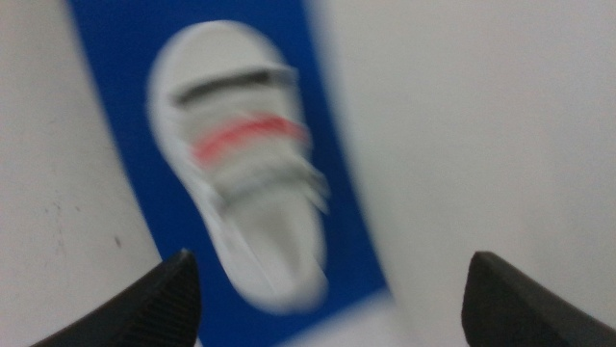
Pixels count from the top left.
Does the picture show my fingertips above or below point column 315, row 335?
above
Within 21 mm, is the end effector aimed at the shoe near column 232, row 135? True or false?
false
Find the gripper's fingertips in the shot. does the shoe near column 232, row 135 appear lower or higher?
higher
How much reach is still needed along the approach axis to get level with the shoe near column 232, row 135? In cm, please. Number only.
8.4
